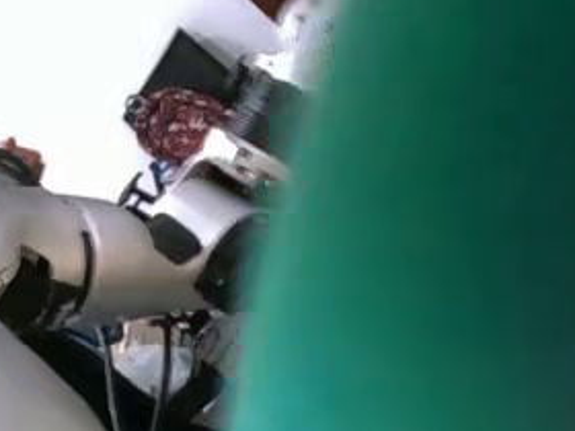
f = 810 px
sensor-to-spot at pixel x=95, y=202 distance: 42.1 cm
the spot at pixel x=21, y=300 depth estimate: 36.0 cm
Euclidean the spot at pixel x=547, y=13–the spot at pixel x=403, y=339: 2.4 cm
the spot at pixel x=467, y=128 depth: 5.5 cm
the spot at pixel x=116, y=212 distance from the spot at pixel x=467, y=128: 38.1 cm
